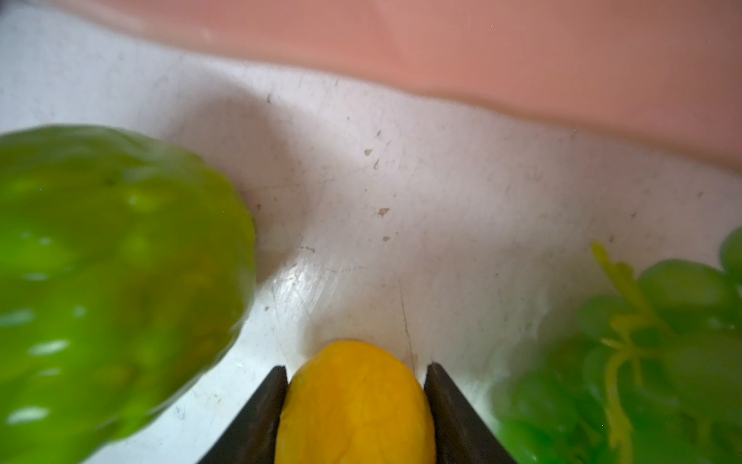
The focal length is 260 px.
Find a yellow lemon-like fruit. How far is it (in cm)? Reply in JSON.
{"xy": [356, 416], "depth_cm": 7.0}
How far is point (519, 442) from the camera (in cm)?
9.4
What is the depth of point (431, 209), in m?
0.093
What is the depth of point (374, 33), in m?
0.080
